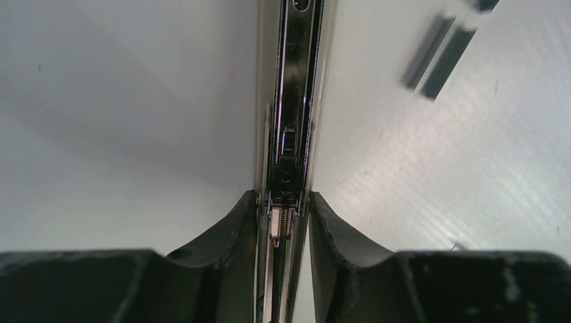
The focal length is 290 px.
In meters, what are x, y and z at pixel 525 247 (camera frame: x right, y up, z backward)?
(0.157, -0.055, -0.190)

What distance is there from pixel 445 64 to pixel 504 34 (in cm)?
3.1

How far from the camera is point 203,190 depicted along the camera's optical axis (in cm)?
15.8

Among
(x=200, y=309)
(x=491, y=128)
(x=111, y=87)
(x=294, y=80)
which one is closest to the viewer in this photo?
(x=200, y=309)

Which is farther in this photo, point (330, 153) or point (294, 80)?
point (330, 153)

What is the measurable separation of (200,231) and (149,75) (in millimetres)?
88

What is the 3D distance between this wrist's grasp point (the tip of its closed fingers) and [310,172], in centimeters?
2.0

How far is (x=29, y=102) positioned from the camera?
0.135 m

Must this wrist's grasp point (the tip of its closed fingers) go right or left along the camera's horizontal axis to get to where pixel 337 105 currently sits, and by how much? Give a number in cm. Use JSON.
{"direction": "right", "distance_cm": 2.7}

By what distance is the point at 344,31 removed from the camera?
0.133 m

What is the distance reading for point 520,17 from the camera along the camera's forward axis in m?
0.136

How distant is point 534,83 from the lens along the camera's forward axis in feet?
0.486

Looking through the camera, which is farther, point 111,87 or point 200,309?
point 111,87

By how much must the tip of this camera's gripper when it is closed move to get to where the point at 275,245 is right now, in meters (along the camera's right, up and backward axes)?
(-0.004, -0.025, -0.002)

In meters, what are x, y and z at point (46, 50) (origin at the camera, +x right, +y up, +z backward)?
(-0.107, 0.050, -0.127)

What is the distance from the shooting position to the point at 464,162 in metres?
0.163

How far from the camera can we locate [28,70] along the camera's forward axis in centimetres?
13.0

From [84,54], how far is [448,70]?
170 millimetres

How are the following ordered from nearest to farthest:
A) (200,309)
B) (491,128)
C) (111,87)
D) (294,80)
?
1. (200,309)
2. (294,80)
3. (111,87)
4. (491,128)

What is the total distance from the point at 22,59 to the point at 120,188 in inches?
2.81

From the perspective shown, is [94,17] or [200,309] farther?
[94,17]

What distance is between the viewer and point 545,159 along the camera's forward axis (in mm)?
166

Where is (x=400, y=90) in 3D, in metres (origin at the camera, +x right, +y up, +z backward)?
(0.056, 0.037, -0.145)

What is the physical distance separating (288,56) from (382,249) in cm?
7.7

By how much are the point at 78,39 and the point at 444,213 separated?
211mm

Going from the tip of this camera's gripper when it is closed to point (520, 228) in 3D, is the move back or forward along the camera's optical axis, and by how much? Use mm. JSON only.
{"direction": "forward", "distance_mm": 34}

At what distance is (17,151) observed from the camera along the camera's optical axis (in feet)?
0.469
